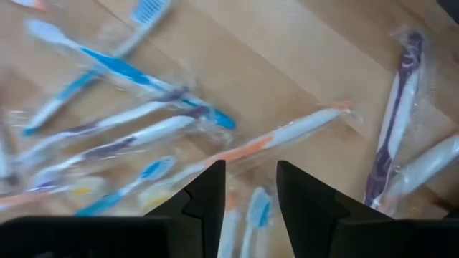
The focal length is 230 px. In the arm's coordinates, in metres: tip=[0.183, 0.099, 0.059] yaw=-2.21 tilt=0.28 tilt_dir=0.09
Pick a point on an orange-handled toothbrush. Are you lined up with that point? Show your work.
Orange-handled toothbrush: at (287, 135)
Where the gripper would land: (261, 140)
Gap right in the image ≈ 0.019 m
Gap up in the image ≈ 0.004 m
Image right, in the arm's axes = (cos(yaw), sin(yaw)) = (cos(-2.21), sin(-2.21)) = (-0.597, -0.803)
Image up, in the arm's axes = (-sin(yaw), cos(yaw)) = (0.803, -0.597)
Move = gap right × image right + gap up × image up = 0.019 × (-0.597, -0.803) + 0.004 × (0.803, -0.597) = (-0.008, -0.018) m
Goal = tip + move = (0.183, 0.099) + (-0.008, -0.018) = (0.175, 0.081) m
Distance to move = √((-0.008)² + (-0.018)²) = 0.01970 m
Lined up (within 0.02 m)? 0.01970 < 0.02, so yes
